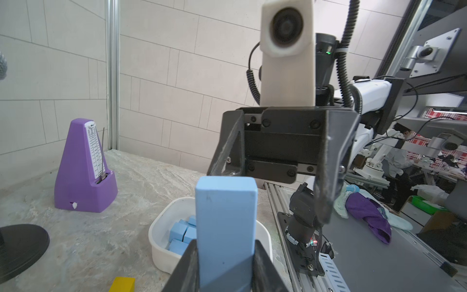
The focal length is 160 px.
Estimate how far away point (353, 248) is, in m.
0.459
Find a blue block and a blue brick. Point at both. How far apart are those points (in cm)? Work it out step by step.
Blue block: at (226, 197), depth ≈ 7.6 cm
Blue brick: at (179, 228), depth ≈ 36.2 cm
Gap across the image ≈ 17.3 cm
Depth gap = 36.2 − 7.6 = 28.6 cm
Straight-line distance = √(gap across the image² + depth gap²) = √(17.3² + 28.6²) = 33.4 cm
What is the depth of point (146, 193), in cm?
48.8
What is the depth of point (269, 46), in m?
0.141
